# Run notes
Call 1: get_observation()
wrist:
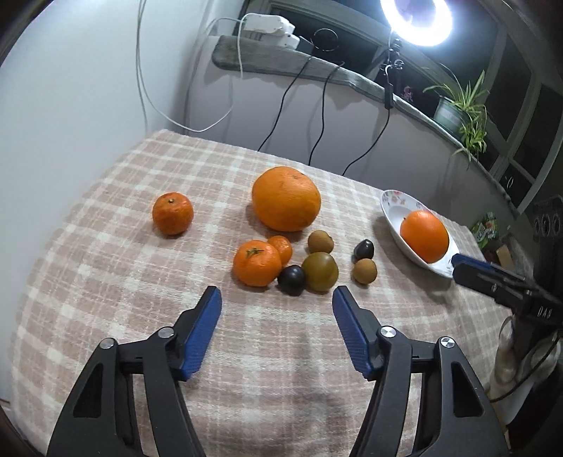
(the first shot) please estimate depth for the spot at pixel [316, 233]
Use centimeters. 21 cm
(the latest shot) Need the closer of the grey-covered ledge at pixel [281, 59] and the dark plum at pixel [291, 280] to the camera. the dark plum
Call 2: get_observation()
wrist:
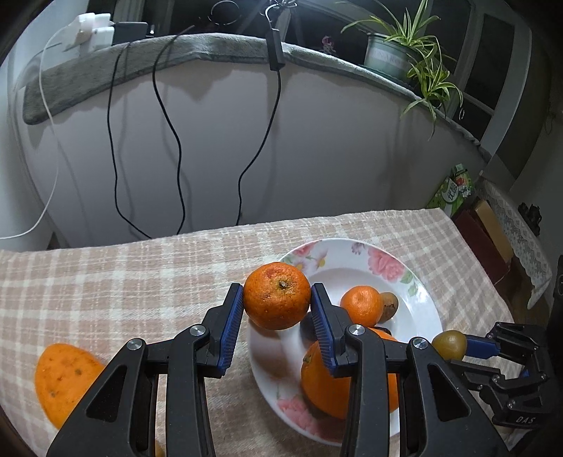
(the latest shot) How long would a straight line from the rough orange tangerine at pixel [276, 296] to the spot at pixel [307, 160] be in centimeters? 36 cm
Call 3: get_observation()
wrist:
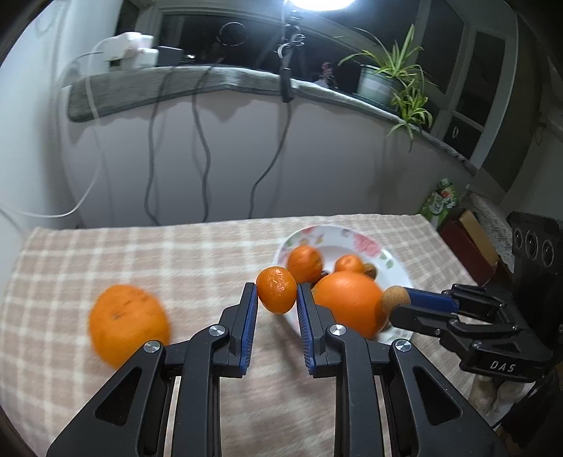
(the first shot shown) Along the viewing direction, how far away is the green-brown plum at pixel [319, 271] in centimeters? 18 cm
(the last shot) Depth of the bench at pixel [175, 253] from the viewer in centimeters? 23 cm
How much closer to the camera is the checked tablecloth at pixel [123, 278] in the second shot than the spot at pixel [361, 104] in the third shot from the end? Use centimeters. 27 cm
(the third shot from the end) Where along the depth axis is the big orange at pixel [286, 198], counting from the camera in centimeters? 19 cm
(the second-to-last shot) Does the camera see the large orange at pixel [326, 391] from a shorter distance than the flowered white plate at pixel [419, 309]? yes
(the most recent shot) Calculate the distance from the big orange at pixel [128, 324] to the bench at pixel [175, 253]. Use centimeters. 12 cm
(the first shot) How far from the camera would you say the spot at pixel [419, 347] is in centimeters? 6 cm
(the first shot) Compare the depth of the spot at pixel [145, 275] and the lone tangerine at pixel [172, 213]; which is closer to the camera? the spot at pixel [145, 275]
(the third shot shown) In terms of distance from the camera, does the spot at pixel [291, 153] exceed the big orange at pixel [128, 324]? yes
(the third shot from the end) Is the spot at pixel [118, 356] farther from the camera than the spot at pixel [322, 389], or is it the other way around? the spot at pixel [322, 389]
